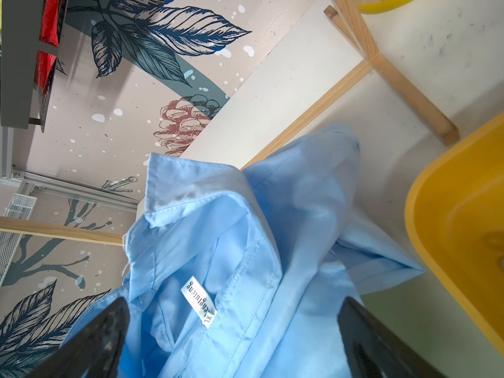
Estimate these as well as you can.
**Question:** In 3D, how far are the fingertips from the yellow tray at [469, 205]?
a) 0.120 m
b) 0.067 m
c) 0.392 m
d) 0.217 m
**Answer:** d)

